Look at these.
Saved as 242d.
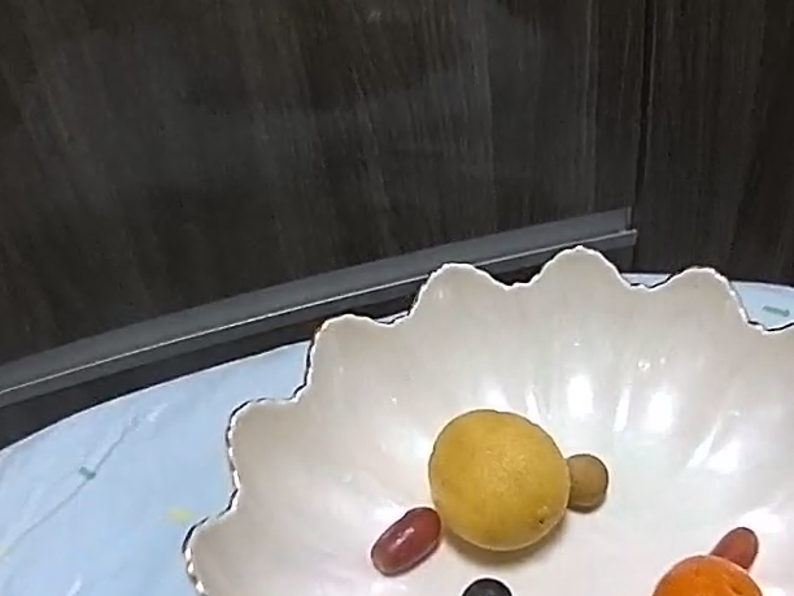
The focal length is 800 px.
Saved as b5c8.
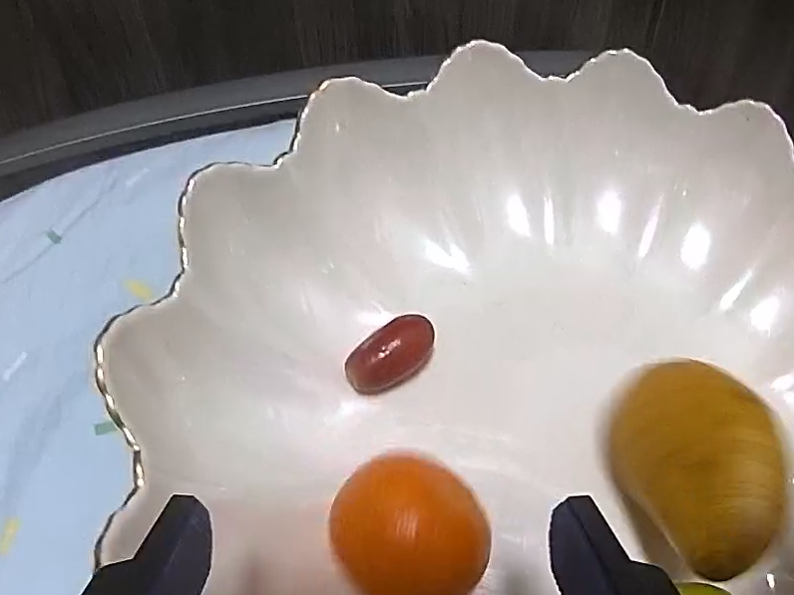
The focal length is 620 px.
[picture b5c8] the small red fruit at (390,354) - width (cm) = 2.1
